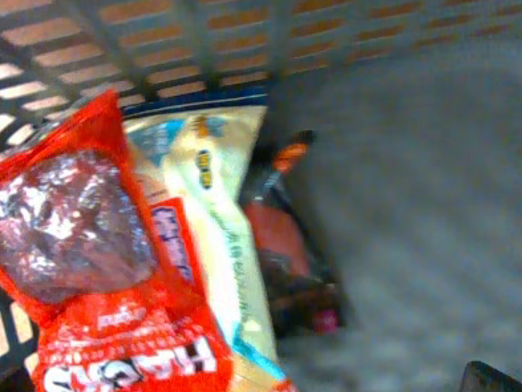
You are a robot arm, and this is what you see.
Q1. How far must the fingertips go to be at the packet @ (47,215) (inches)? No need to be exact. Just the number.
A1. 5

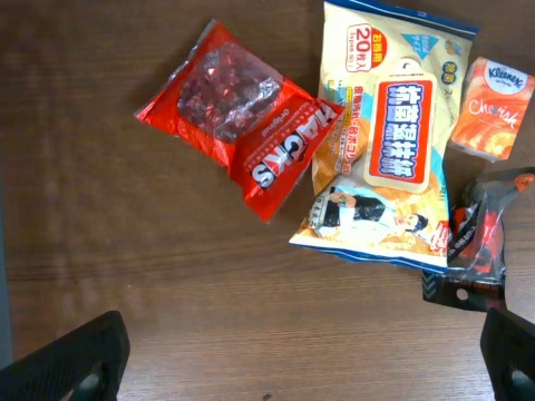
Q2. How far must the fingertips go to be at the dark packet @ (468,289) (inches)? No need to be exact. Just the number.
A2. 11

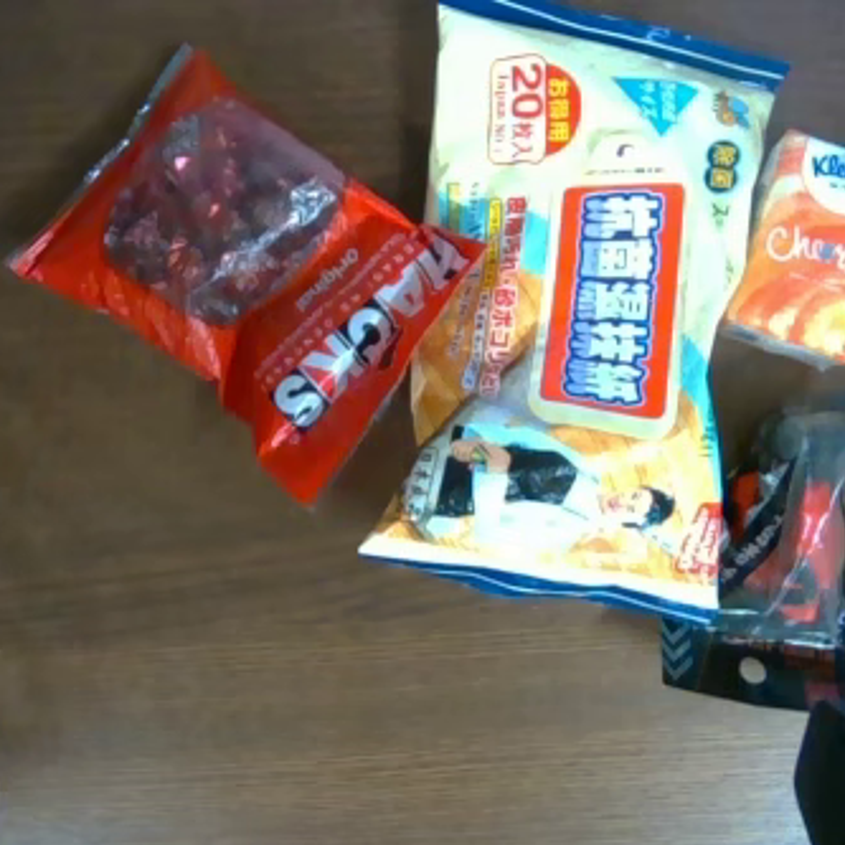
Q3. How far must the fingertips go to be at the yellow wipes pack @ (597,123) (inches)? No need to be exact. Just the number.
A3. 10

